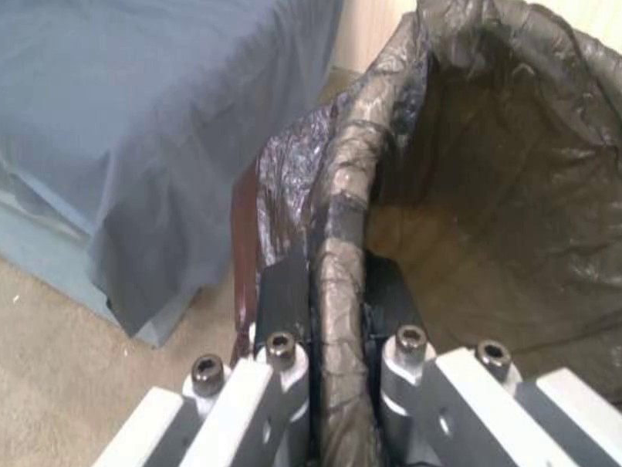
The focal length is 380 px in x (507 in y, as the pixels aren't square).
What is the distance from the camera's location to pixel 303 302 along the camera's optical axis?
11.5cm

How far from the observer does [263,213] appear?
0.170 m

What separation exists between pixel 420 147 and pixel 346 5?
0.875 m

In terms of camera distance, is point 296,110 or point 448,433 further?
point 296,110

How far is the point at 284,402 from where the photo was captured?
0.300ft

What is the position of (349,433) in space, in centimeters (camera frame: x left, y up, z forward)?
(-0.9, -3.7, 9.3)

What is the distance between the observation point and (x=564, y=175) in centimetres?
19.5

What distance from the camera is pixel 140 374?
547 millimetres

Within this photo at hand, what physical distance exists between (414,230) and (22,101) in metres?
0.395

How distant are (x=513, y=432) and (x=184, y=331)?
582 mm

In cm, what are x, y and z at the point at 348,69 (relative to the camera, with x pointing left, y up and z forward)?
(-10.1, 33.7, 105.7)

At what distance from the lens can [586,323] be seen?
200 millimetres

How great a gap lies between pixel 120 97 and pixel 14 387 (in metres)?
0.364

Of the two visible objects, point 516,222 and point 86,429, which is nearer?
point 516,222

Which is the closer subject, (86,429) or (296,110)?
(86,429)

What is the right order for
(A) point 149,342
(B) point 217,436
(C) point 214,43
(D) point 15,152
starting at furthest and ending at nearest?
(A) point 149,342 → (C) point 214,43 → (D) point 15,152 → (B) point 217,436

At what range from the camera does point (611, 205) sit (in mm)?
191

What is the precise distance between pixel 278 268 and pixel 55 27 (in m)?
0.499

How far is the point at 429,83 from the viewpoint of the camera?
17.0cm

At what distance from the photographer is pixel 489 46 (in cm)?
17.1

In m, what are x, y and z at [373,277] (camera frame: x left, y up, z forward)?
(-0.020, -0.011, 0.123)

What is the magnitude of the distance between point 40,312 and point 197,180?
0.359 m

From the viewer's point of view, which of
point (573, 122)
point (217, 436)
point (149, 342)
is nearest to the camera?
point (217, 436)
